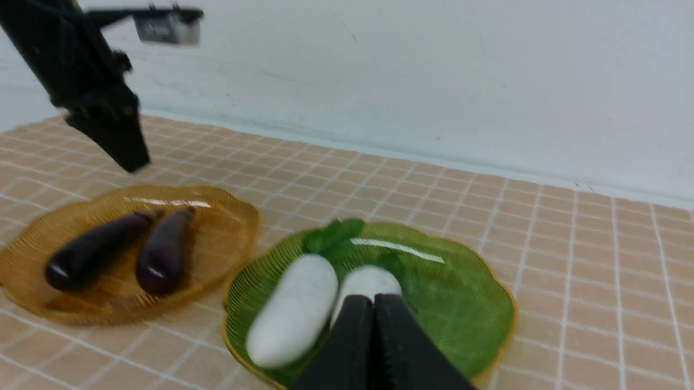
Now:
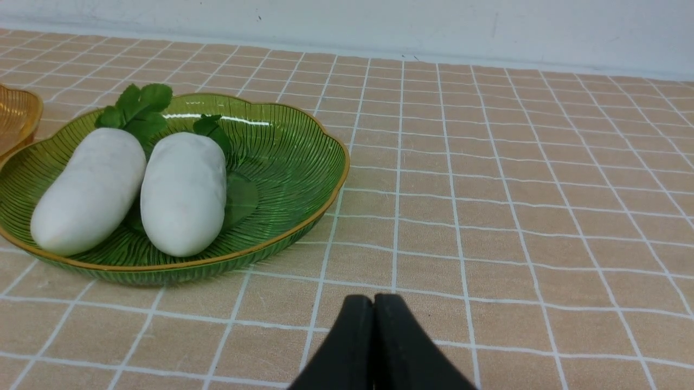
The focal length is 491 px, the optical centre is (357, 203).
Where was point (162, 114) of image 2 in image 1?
[352, 239]
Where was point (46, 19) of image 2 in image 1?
[263, 124]
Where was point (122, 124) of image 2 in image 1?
[322, 249]
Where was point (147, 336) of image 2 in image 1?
out of view
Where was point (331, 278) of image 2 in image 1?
out of view
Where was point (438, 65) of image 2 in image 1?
[614, 199]
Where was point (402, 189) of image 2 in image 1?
[567, 346]
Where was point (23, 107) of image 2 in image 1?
[246, 217]
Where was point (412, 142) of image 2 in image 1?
[581, 290]
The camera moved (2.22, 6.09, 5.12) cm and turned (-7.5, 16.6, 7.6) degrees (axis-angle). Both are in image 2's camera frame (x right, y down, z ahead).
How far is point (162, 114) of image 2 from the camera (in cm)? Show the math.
Same point in image 1: (352, 239)
Lens distortion: small
Without the rotation = (352, 239) rotated by (7.5, -16.6, -7.6) degrees = (206, 185)
Shift in y = 185 - 114 = 71 px
Pixels from centre = 185 - 203 = -18 px
Depth = (focal length * move down - pixels from centre * move ahead) / shift = (491 * 6.09 - (-18) * 5.12) / 71 = (2990.19 - (-92.16)) / 71 = 3082.35 / 71 = 43.4 cm
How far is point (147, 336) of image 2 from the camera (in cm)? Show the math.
Same point in image 1: out of view, so can't triangulate
Estimated depth ~ 28.2 cm
